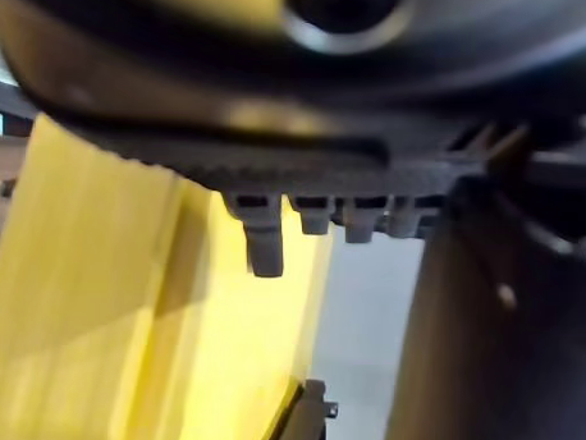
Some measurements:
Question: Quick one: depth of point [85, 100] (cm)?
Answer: Its depth is about 5.1 centimetres.

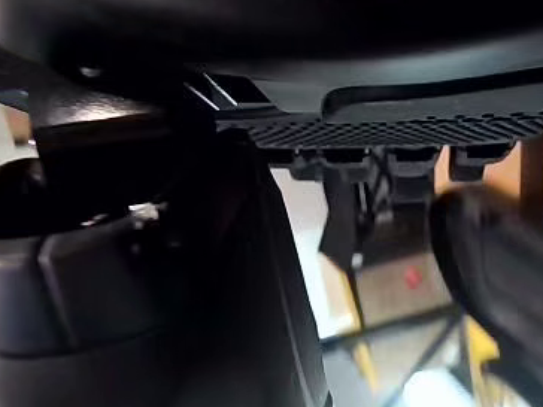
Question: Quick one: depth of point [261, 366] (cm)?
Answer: Its depth is about 6.5 centimetres.

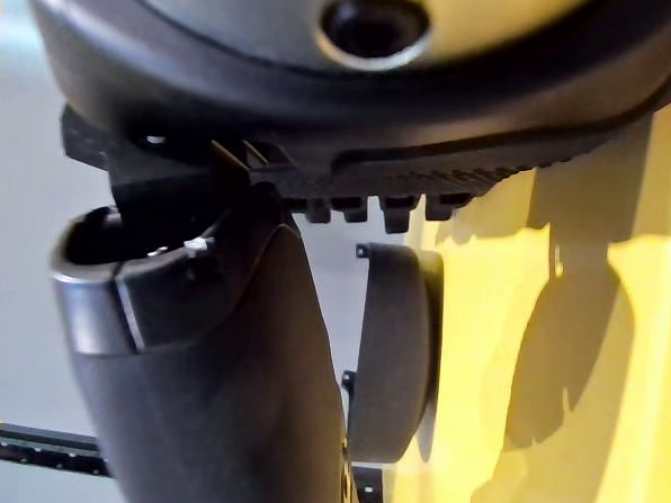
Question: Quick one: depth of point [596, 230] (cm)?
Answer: Its depth is about 6.2 centimetres.

